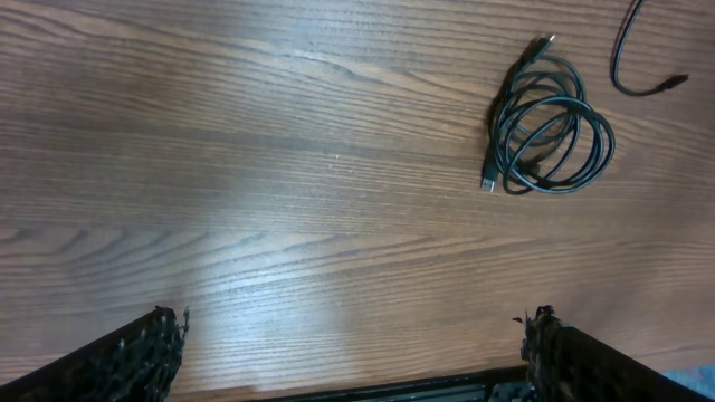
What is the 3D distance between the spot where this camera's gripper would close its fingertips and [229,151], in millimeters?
248

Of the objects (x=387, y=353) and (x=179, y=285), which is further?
(x=387, y=353)

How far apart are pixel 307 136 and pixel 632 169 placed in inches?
16.32

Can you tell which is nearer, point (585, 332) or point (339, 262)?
point (339, 262)

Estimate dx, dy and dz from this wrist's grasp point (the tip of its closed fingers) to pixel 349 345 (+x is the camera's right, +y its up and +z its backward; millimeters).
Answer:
(-10, -132, -322)

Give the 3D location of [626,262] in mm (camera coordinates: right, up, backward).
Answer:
(384, -88, -516)

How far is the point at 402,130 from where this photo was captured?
1.130 ft

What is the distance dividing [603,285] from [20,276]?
26.36 inches

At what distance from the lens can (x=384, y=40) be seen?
0.311 metres

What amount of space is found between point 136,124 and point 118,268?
127 millimetres

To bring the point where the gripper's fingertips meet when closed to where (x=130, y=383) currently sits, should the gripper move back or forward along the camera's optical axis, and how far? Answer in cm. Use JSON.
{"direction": "back", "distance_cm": 1.7}

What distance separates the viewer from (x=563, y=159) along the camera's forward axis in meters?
0.373

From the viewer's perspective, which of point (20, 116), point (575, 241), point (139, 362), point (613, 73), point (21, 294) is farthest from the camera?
point (575, 241)

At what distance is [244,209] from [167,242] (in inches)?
2.82

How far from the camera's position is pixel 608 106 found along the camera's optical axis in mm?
409

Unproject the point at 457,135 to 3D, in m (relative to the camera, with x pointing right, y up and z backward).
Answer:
(0.099, 0.066, -0.364)

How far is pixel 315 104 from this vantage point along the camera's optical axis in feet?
1.025

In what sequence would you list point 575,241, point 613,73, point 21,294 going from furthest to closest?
point 575,241 → point 613,73 → point 21,294

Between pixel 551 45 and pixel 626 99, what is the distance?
133 mm

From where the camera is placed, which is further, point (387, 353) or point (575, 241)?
point (575, 241)

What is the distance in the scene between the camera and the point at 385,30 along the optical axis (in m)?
0.309

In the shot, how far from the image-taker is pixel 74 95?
0.851 ft

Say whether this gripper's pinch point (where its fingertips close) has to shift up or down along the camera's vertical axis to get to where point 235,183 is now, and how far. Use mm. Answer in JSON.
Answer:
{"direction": "up", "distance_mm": 49}

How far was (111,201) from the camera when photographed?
0.954 ft

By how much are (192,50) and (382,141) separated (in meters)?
0.173

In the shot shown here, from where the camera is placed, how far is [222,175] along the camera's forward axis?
310 mm

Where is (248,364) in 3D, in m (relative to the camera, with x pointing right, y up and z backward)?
(-0.118, -0.174, -0.385)
